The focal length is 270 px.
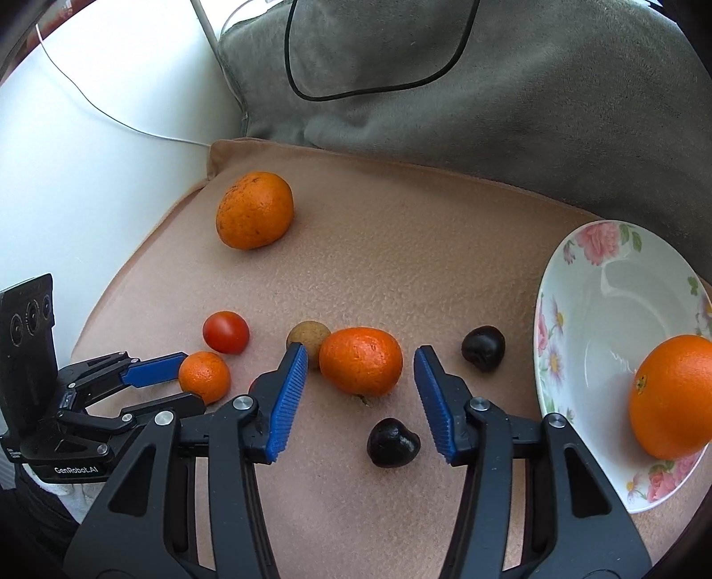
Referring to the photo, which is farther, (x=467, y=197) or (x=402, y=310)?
(x=467, y=197)

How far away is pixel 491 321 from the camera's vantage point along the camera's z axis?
144mm

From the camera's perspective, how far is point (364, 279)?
0.183m

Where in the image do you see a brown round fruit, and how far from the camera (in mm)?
(309, 335), 143 mm

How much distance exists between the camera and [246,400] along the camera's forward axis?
7.5 cm

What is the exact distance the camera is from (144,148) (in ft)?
0.821

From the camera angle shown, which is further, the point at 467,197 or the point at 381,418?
the point at 467,197

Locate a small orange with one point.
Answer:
(361, 361)

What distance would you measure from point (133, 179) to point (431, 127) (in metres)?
0.365

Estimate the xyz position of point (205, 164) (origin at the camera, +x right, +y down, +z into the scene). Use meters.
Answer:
(-0.228, -0.175, 0.340)

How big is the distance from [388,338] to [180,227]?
0.315 metres

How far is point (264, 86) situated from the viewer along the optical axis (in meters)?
0.263

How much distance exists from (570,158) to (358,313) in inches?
6.90

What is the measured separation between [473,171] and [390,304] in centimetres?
12.4

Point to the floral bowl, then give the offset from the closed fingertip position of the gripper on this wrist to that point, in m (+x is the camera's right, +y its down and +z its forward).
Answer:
[592, 312], offset (0.139, -0.018, -0.012)

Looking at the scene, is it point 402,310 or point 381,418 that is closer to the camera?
point 381,418

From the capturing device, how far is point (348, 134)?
9.48 inches

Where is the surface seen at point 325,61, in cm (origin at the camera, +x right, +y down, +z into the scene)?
(-2.8, -19.0, 18.1)

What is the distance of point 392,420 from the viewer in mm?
116

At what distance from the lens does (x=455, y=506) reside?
0.305ft
